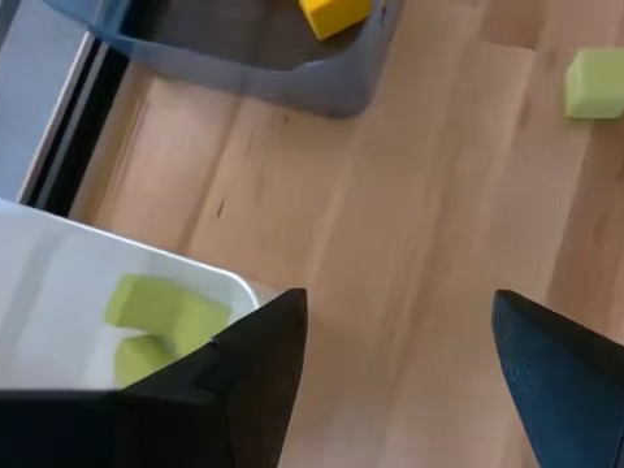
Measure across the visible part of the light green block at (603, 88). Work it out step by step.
Real size ≈ 3.8 cm
Edges: (603, 48), (603, 117)
Apparent size = 117 - 48 = 69 px
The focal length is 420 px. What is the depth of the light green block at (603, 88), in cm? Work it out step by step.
Distance from the camera = focal length * real size / apparent size = 420 * 3.8 / 69 = 23.1 cm
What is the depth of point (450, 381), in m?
0.245
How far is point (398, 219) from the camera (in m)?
0.264
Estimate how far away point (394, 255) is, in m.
0.260
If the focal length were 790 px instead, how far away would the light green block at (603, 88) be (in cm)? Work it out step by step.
Distance from the camera = focal length * real size / apparent size = 790 * 3.8 / 69 = 43.5 cm
